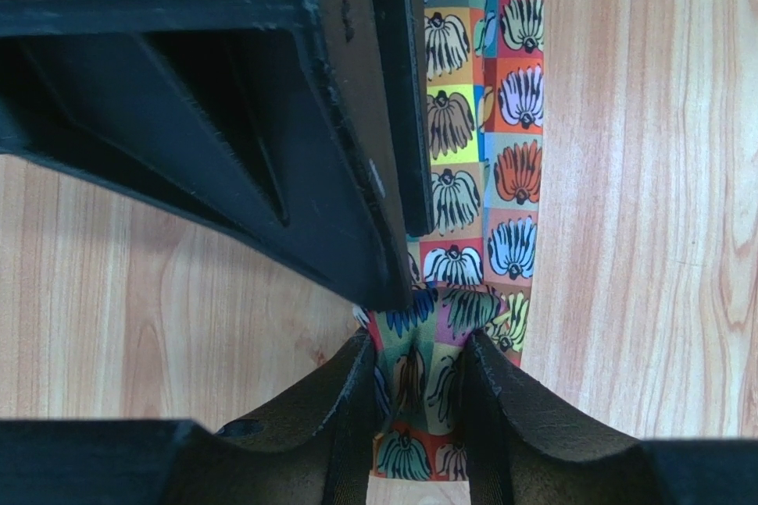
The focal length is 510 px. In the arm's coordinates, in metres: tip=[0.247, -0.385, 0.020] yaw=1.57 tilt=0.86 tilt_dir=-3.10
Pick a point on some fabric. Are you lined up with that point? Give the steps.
Fabric: pixel (484, 21)
Going straight down, the gripper lands at: (421, 335)
Error right in the picture ~ 0.018 m
Error up in the picture ~ 0.094 m
Picture right, in the arm's axes = (cos(yaw), sin(yaw)) = (cos(1.57), sin(1.57)) = (0.001, 1.000)
Picture up, in the arm's axes = (-sin(yaw), cos(yaw)) = (-1.000, 0.001)
Move = error right * picture right + error up * picture up = 0.018 * (0.001, 1.000) + 0.094 * (-1.000, 0.001) = (-0.094, 0.018) m
New position = tip + move = (0.247, -0.385) + (-0.094, 0.018) = (0.153, -0.367) m
Length of the move = sqrt((-0.094)**2 + 0.018**2) = 0.096 m
Lined up (within 0.02 m)? 0.096 >= 0.02, so no
